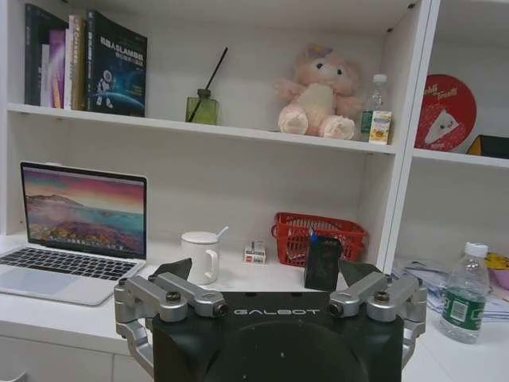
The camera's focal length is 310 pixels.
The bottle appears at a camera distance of 0.532 m.
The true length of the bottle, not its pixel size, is 0.172 m.
